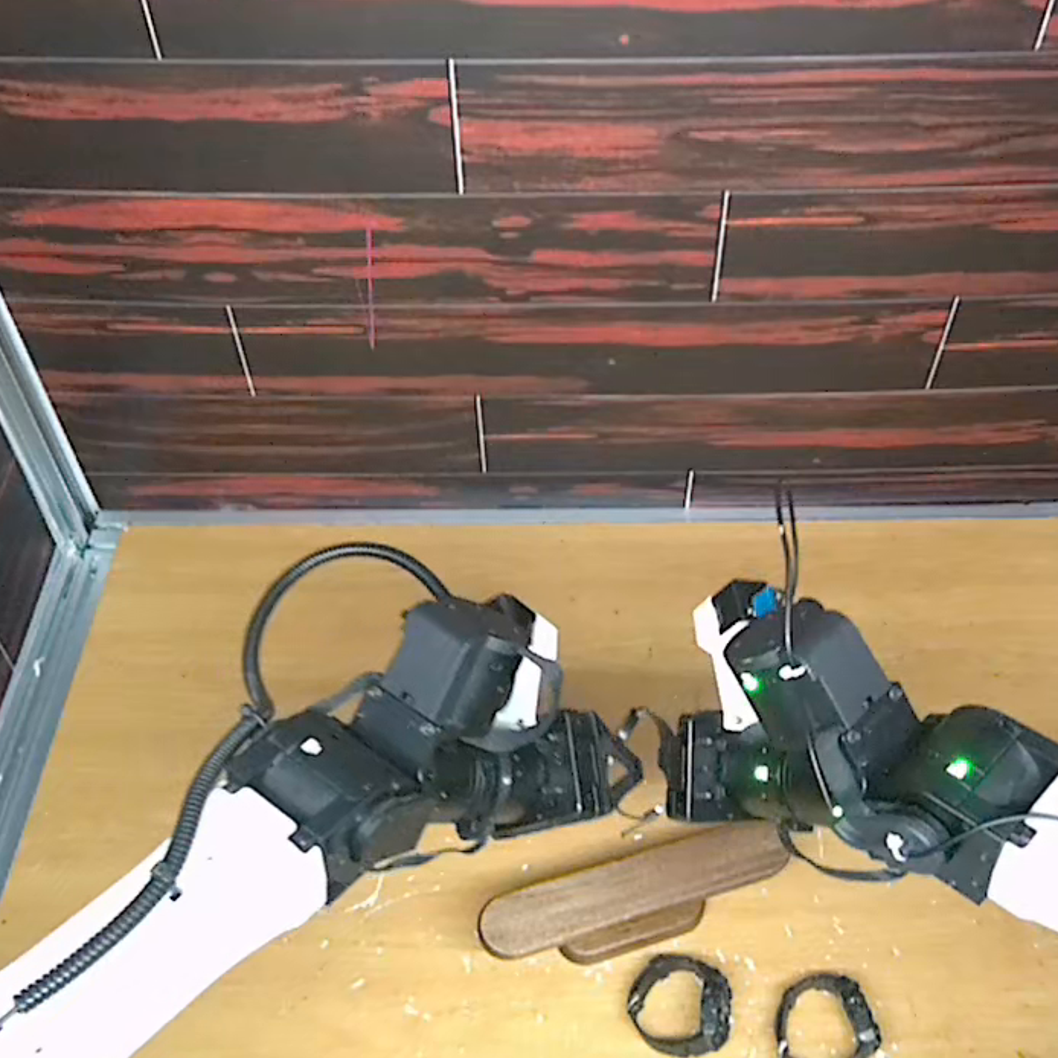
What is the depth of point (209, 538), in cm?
122.6
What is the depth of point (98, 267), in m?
1.01
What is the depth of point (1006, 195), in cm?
95.1
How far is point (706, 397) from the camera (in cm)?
113.0
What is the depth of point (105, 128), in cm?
90.4
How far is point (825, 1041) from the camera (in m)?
0.87
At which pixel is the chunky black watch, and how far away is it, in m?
(715, 1022), 0.840 m
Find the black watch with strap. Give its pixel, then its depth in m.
(869, 1037), 0.838 m
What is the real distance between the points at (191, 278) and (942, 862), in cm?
82.6
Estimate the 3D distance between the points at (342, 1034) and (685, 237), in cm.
72.6
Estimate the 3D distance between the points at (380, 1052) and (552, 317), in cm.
66.0
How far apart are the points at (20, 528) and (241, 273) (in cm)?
39.3
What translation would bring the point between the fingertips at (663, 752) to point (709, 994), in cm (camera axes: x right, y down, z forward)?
4.2, 19.3, 8.0
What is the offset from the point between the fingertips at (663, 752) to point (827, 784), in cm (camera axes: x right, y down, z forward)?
6.3, -0.7, -20.5
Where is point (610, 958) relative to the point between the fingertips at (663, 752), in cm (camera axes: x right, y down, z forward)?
-3.0, 18.2, 13.5
